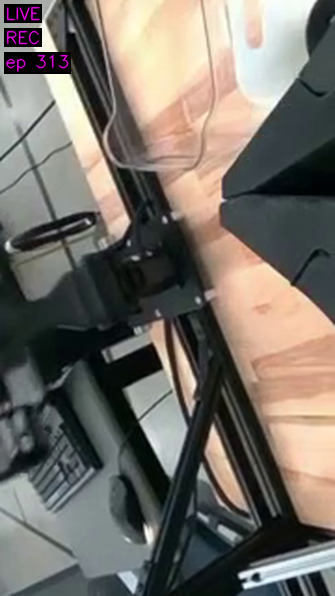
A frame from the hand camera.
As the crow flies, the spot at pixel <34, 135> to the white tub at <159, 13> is 2638 mm.
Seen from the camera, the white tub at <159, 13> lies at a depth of 658 mm.
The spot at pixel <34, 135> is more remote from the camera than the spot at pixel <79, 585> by 1443 mm.
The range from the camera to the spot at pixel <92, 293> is 697 mm.
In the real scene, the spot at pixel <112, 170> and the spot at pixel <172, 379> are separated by 318 mm, point to point.
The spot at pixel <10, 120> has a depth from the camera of 3310 mm.
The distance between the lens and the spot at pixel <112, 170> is 829 mm.
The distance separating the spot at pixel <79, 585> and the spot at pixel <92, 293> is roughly 1285 mm.
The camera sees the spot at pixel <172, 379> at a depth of 909 mm.
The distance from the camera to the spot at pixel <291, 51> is 493 mm.
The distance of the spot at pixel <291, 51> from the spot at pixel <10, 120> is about 3091 mm.
